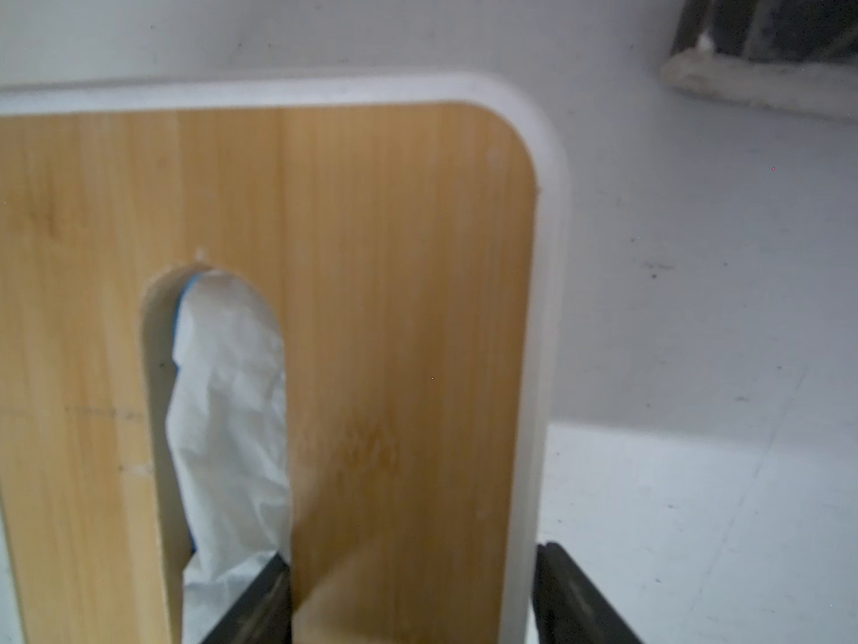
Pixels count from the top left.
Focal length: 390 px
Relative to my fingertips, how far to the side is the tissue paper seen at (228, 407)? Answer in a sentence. The off-center distance of the tissue paper seen at (228, 407) from the gripper centerline is 38mm to the left.
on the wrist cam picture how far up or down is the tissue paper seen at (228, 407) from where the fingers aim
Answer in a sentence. In end-effector coordinates, the vertical delta from the gripper's pointing axis to the tissue paper seen at (228, 407) is 42mm up.
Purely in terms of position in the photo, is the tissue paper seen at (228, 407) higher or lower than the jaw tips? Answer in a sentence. The tissue paper seen at (228, 407) is higher in the photo.
